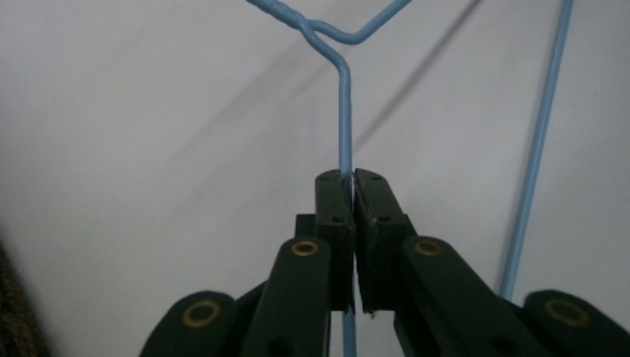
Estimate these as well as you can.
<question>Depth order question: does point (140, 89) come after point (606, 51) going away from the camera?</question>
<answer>yes</answer>
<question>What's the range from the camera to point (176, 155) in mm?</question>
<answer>183 millimeters</answer>
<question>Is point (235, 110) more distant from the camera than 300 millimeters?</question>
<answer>no</answer>
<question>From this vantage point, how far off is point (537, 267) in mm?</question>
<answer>133 millimeters</answer>
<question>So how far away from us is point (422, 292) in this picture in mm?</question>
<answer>61 millimeters</answer>
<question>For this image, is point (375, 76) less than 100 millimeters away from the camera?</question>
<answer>no</answer>
